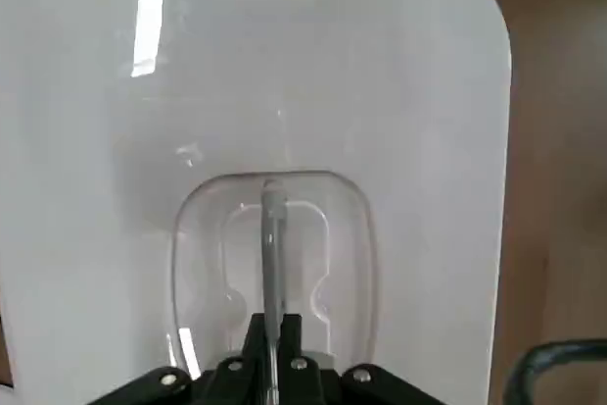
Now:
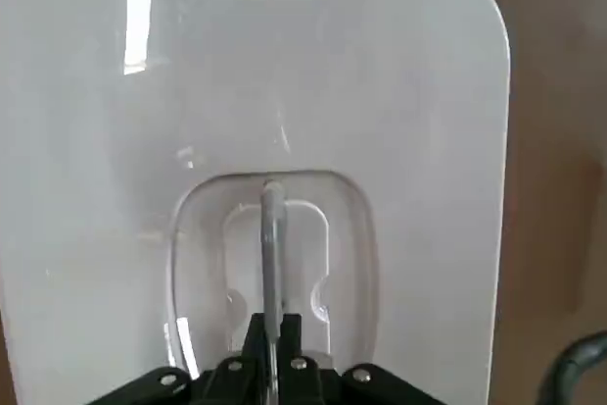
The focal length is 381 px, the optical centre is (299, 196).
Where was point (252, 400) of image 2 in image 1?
on the gripper
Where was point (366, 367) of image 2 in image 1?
on the gripper
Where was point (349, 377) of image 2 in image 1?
on the gripper
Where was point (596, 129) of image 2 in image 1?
[545, 230]
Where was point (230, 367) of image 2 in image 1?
on the gripper
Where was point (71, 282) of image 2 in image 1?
hidden
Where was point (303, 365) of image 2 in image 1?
on the gripper
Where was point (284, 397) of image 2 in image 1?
on the gripper
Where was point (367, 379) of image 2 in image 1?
on the gripper
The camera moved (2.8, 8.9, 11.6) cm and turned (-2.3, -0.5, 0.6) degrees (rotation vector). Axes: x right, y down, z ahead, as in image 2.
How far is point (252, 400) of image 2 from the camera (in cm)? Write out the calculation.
In image 1: it moves with the camera, so can't triangulate
Estimated depth ≈ 10.8 cm
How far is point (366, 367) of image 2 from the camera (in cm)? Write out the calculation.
In image 1: it moves with the camera, so can't triangulate
Estimated depth ≈ 10.4 cm
